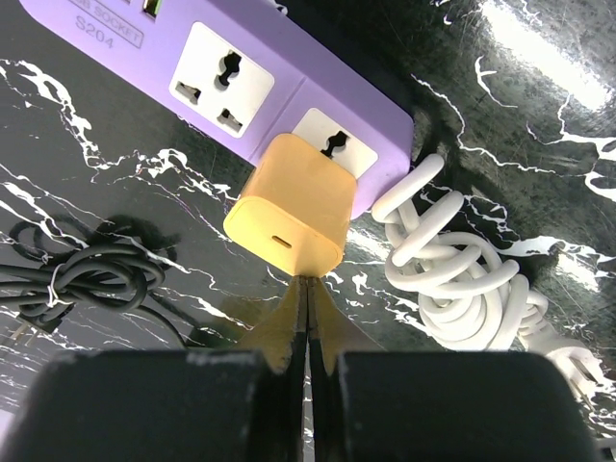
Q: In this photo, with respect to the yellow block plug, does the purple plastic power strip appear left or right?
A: left
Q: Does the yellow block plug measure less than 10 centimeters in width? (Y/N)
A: Y
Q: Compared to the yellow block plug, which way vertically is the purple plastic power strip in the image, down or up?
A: up
